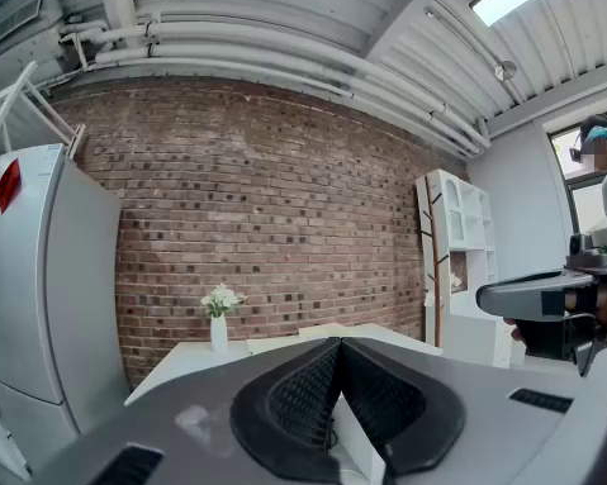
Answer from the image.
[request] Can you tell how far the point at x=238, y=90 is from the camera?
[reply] The camera sees the point at x=238, y=90 at a depth of 1.16 m.
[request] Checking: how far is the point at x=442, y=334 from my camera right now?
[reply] Seen from the camera, the point at x=442, y=334 lies at a depth of 1.12 m.
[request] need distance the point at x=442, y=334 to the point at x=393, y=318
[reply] A straight line from the point at x=442, y=334 to the point at x=393, y=318 would be 0.41 m long.
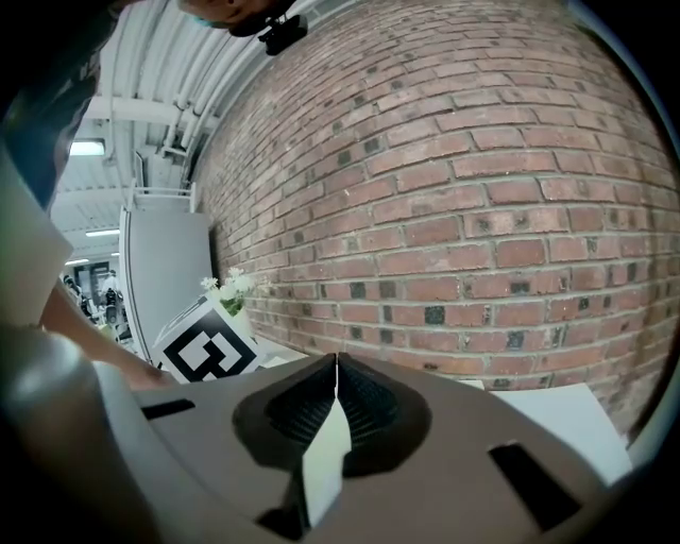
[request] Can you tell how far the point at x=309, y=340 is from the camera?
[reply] The camera sees the point at x=309, y=340 at a depth of 0.52 m.
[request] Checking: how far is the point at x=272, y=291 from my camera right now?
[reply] Seen from the camera, the point at x=272, y=291 lies at a depth of 0.60 m.
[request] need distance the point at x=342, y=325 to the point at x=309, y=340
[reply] A straight line from the point at x=342, y=325 to the point at x=309, y=340 would be 0.16 m long.
